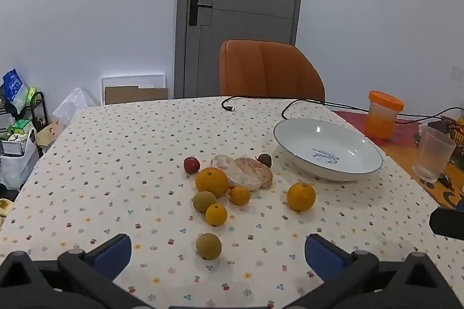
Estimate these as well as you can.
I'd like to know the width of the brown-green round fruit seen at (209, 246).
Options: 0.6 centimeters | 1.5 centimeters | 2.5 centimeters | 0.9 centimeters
2.5 centimeters
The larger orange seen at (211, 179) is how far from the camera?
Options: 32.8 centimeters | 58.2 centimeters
32.8 centimeters
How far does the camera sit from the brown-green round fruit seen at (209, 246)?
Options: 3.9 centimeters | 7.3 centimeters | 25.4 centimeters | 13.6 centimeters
25.4 centimeters
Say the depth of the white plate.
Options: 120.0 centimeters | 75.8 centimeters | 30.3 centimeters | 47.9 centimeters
47.9 centimeters
